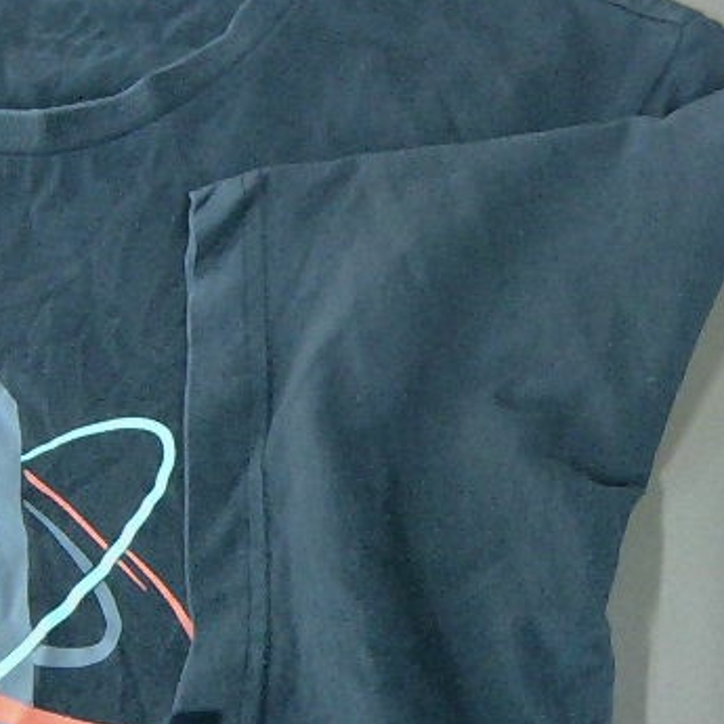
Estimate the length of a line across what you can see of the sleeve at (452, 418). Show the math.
True size: about 13.0 cm
Edges: (191, 353), (649, 467)
Apparent size = sqrt((649 - 191)^2 + (467 - 353)^2) = 472 px
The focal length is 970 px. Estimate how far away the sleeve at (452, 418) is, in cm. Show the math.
Depth = focal length * true size / apparent size = 970 * 13.0 / 472 = 26.7 cm
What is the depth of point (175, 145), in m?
0.30
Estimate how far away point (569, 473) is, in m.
0.24
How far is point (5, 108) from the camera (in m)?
0.32
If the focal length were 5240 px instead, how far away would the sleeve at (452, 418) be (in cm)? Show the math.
Depth = focal length * true size / apparent size = 5240 * 13.0 / 472 = 144.3 cm
